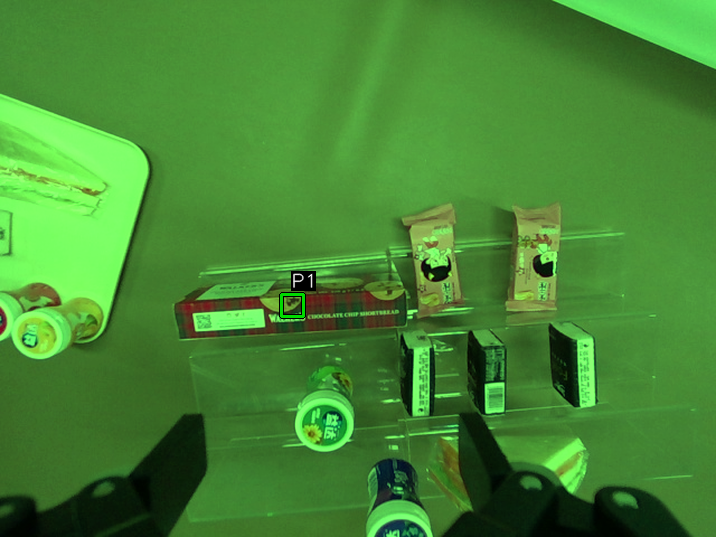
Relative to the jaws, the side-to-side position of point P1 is 6.4 centimetres left.
